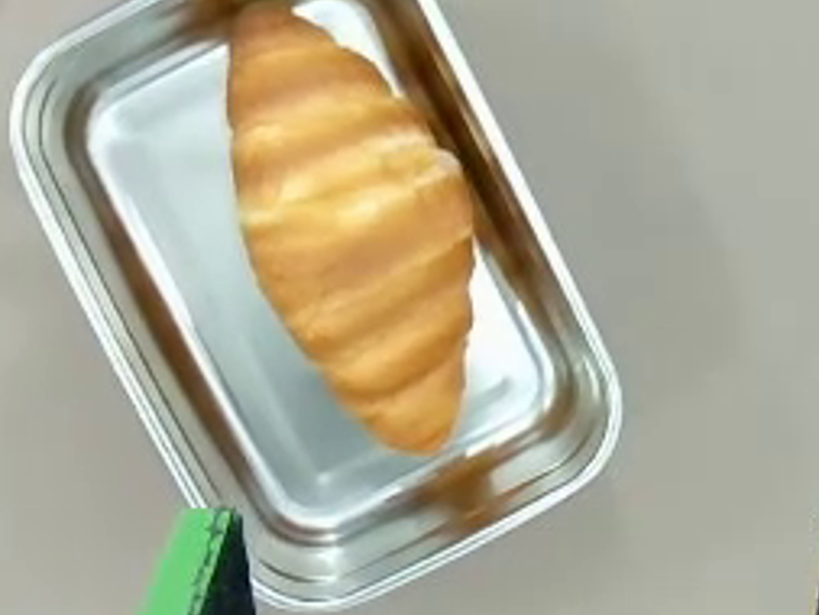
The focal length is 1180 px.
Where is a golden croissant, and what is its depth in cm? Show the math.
Location: (351, 195)
Opposite edges: (337, 46), (380, 439)
Span in pixels = √((380 − 337)² + (439 − 46)²) = 395 px
True span ≈ 12.1 cm
Distance from the camera = focal length × true span / span in pixels = 1180 × 12.1 / 395 = 36.1 cm
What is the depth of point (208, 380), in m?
0.37
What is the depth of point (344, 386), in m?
0.35
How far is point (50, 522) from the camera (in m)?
0.37
